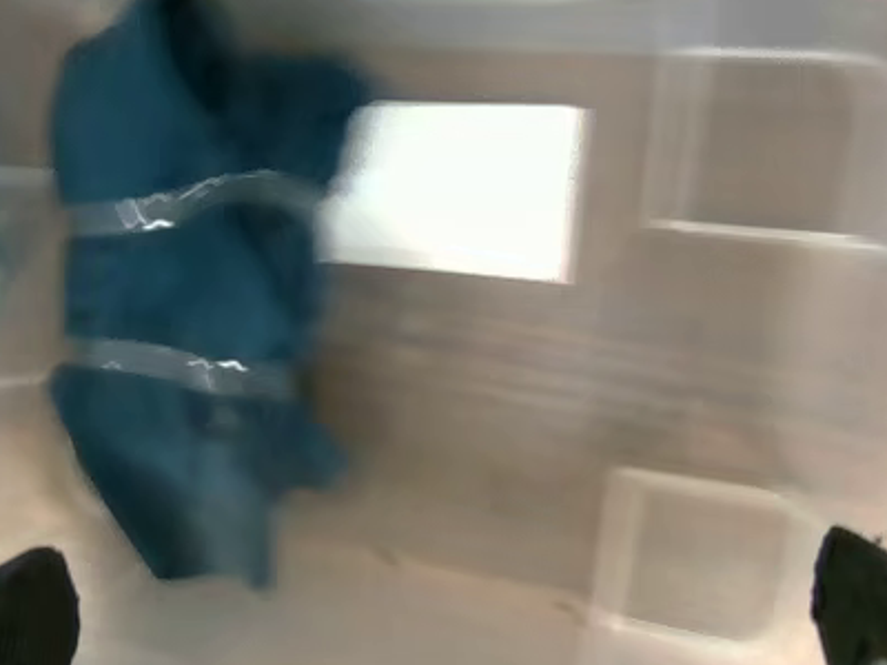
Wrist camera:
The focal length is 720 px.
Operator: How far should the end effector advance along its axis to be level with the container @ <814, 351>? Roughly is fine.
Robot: 0.18 metres along the approach axis.
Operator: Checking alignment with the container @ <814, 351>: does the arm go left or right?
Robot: Right, no doubt.
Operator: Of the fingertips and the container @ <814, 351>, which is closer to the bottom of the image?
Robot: The fingertips are nearer the bottom of the image than the container @ <814, 351>.
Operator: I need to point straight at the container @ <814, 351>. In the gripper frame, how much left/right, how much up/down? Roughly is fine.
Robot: Move 0.16 metres to the right and 0.06 metres down.
